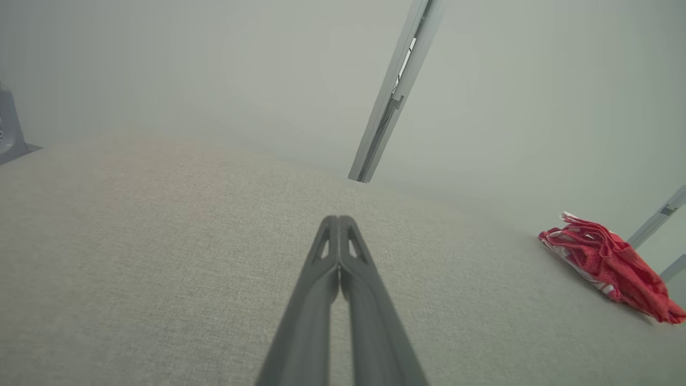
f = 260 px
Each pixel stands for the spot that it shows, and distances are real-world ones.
<question>Now find how far point (315, 179) is from point (476, 342).</question>
<answer>12.1 inches</answer>
<question>Now find how far point (484, 193) is from point (637, 276).</question>
<answer>18.6 inches</answer>
<question>Now find how far point (340, 117) is from point (455, 151).</question>
<answer>13.4 inches</answer>
<question>For this image, determine the depth of point (263, 181).</question>
<answer>14.5 inches</answer>
<question>Check which of point (484, 193) and point (315, 179) is farther from the camera.</question>
<answer>point (484, 193)</answer>
